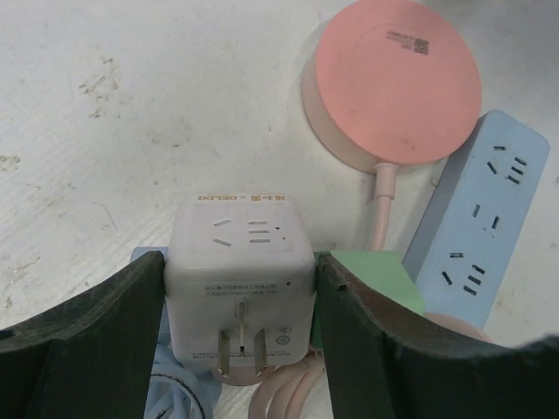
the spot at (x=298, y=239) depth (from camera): 14.9 cm
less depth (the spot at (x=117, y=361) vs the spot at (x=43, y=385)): the spot at (x=43, y=385)
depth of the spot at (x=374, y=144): 21.5 cm
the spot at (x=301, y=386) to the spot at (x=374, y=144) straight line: 12.9 cm
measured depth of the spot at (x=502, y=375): 4.0 cm
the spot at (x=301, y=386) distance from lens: 19.0 cm
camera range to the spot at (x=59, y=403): 6.5 cm
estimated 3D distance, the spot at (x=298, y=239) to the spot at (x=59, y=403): 9.8 cm
